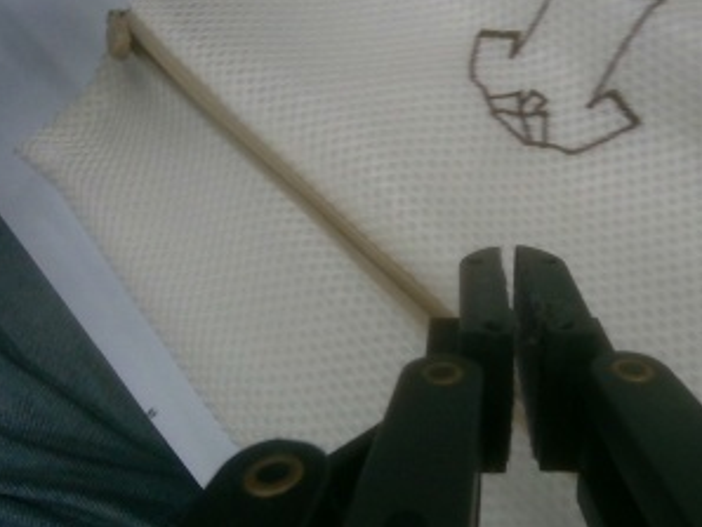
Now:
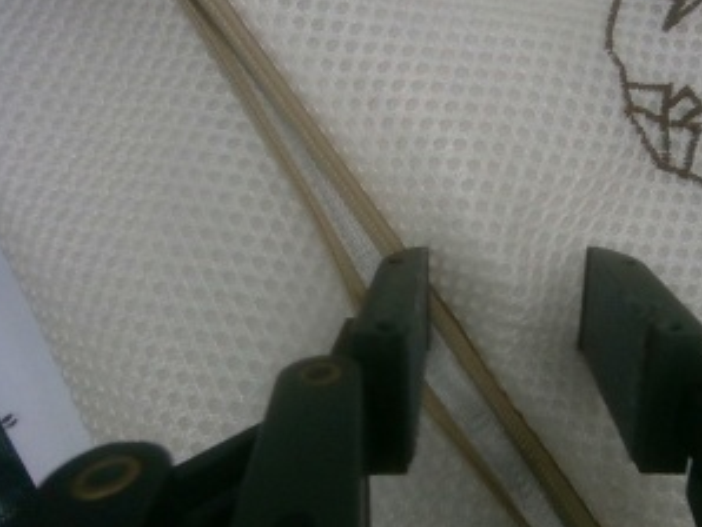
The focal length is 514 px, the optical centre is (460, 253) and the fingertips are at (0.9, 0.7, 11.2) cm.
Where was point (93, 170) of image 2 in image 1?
[184, 236]
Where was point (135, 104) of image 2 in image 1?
[198, 189]
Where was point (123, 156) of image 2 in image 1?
[205, 223]
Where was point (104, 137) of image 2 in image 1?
[186, 214]
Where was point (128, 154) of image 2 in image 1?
[208, 221]
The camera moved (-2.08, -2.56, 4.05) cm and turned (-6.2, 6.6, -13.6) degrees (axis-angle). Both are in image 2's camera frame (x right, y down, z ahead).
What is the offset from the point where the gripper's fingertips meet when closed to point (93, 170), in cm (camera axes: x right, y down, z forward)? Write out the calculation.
Same point in image 1: (184, 236)
Lens distortion: small
Without the rotation = (184, 236) rotated by (6.2, -6.6, 13.6) degrees = (117, 99)
Shift in y = 99 - 170 = -71 px
Pixels from centre = 99 - 253 = -154 px
Depth = (focal length * move down - pixels from centre * move ahead) / shift = (514 * (-2.56) - (-154) * 4.05) / (-71) = (-1315.84 - (-623.7)) / (-71) = -692.14 / (-71) = 9.7 cm
Right of the camera = (x - centre x) * depth / focal length = (93 - 460) * 9.7 / 514 = -6.9 cm
Down from the camera = (y - centre y) * depth / focal length = (170 - 253) * 9.7 / 514 = -1.6 cm
Offset = (right, down, depth) - fingertips = (-6.9, -1.6, 9.7) - (0.9, 0.7, 11.2) = (-7.8, -2.3, -1.5) cm
Is that point where the fingertips would close? no
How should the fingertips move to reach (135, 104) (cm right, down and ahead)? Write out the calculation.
Same point in image 1: (198, 189)
Lens distortion: small
Without the rotation = (198, 189) rotated by (6.2, -6.6, 13.6) degrees = (143, 52)
Shift in y = 52 - 104 = -52 px
Pixels from centre = 52 - 253 = -201 px
Depth = (focal length * move down - pixels from centre * move ahead) / shift = (514 * (-2.56) - (-201) * 4.05) / (-52) = (-1315.84 - (-814.05)) / (-52) = -501.79 / (-52) = 9.6 cm
Right of the camera = (x - centre x) * depth / focal length = (135 - 460) * 9.6 / 514 = -6.1 cm
Down from the camera = (y - centre y) * depth / focal length = (104 - 253) * 9.6 / 514 = -2.8 cm
Offset = (right, down, depth) - fingertips = (-6.1, -2.8, 9.6) - (0.9, 0.7, 11.2) = (-7.0, -3.5, -1.6) cm
Is that point where the fingertips would close? no
